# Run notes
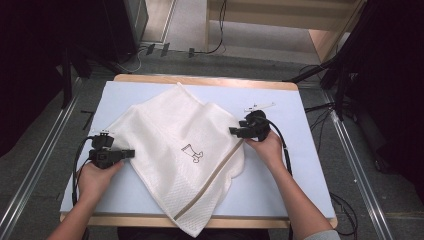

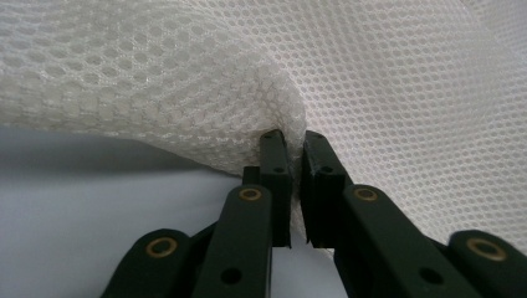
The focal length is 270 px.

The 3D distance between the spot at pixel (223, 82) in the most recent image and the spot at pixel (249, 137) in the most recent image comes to 2.7 cm.
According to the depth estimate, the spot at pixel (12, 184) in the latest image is 10.8 cm from the camera.
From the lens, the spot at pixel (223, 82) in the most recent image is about 10.4 cm away.
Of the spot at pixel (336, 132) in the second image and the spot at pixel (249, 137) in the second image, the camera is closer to the spot at pixel (249, 137) in the second image.
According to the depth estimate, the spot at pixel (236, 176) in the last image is 13.9 cm from the camera.
